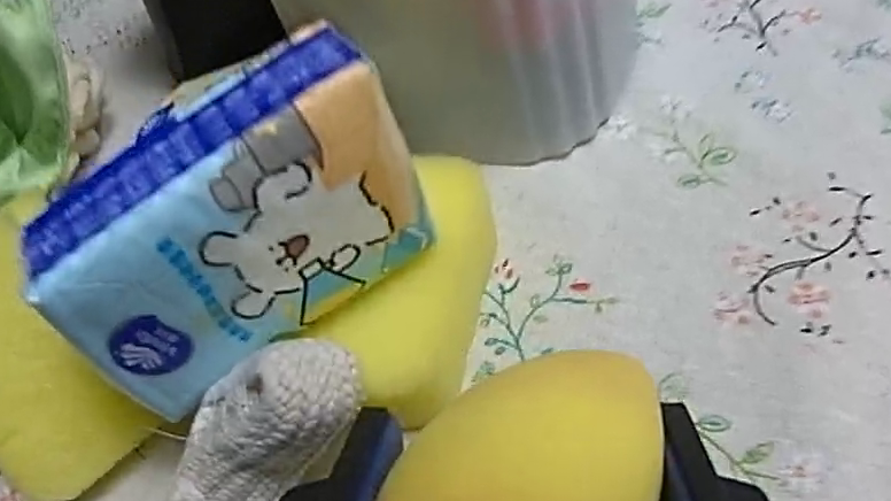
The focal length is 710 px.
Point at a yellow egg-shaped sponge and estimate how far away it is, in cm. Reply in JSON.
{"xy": [532, 483], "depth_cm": 8.8}
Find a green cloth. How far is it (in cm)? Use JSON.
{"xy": [9, 146], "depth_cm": 15.5}
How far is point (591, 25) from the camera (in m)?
0.183
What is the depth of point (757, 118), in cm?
20.6
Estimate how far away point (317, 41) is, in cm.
12.4
